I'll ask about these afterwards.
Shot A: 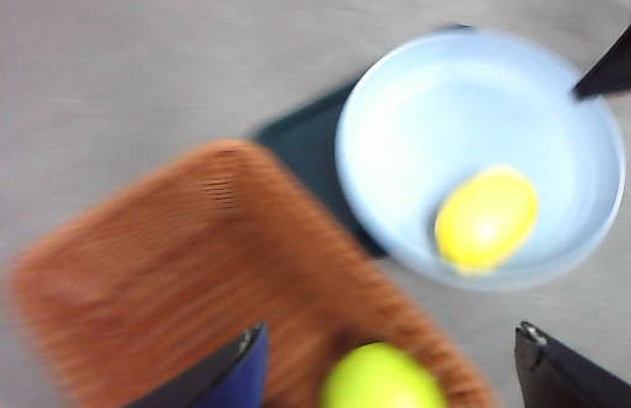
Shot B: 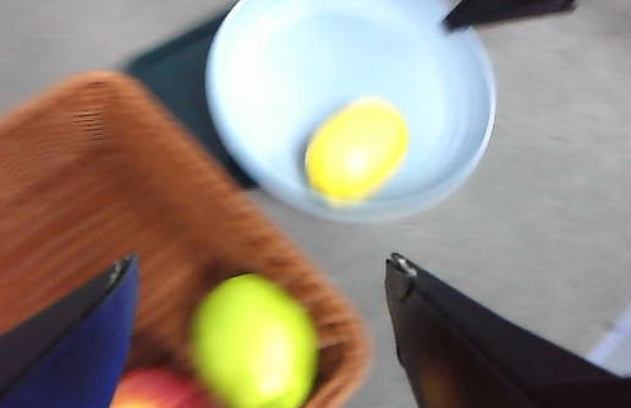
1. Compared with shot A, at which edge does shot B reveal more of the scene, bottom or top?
bottom
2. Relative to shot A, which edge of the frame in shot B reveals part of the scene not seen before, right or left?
right
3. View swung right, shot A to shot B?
yes
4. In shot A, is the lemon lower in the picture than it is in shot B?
yes
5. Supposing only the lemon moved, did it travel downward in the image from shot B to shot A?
yes
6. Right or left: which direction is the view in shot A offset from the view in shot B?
left
